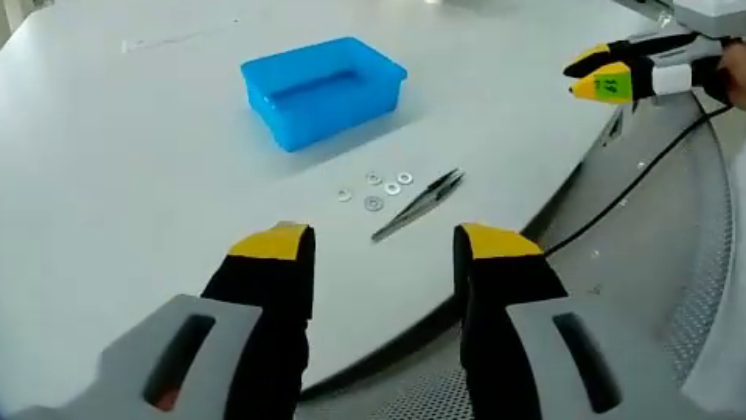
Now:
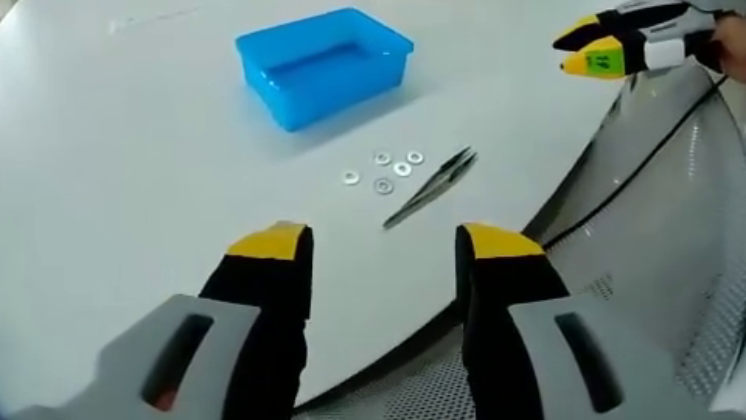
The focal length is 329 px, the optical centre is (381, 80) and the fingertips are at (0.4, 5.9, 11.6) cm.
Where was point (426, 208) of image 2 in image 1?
[412, 224]
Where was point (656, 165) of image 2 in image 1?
[642, 186]
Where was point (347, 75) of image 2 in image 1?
[345, 100]
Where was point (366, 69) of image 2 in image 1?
[362, 94]
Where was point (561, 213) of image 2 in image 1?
[548, 230]
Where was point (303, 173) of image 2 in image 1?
[299, 191]
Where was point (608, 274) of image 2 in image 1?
[597, 286]
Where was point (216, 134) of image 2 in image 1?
[221, 153]
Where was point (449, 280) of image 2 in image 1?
[445, 281]
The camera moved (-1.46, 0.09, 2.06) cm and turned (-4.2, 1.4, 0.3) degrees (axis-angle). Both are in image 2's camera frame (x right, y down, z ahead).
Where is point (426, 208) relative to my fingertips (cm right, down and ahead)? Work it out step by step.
In image 1: (412, 224)
Lens distortion: small
With the camera's turn undone = (412, 224) rotated by (4.2, -1.4, -0.3) degrees = (404, 196)
Disparity in x = 404 - 426 = -22 px
Pixels from centre = 404 - 381 = 23 px
Depth = (focal length × move right - pixels from centre × move ahead) / disparity = (329 × (-1.46) - 23 × 2.06) / (-22) = (-480.34 - 47.38) / (-22) = -527.72 / (-22) = 24.0 cm
Right of the camera ≈ 3.4 cm
Down from the camera ≈ 9.9 cm
Offset = (right, down, depth) - fingertips = (3.4, 9.9, 24.0) - (0.4, 5.9, 11.6) = (3.0, 4.0, 12.4) cm
Is that point where the fingertips would close? no
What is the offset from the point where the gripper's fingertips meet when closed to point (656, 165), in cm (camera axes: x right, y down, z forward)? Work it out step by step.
In image 1: (642, 186)
Lens distortion: too large to triangulate
Depth ≈ 20.6 cm
Right of the camera ≈ 24.2 cm
Down from the camera ≈ 7.5 cm
Offset = (right, down, depth) - fingertips = (24.2, 7.5, 20.6) - (0.4, 5.9, 11.6) = (23.8, 1.6, 9.0) cm
Is that point where the fingertips would close? no
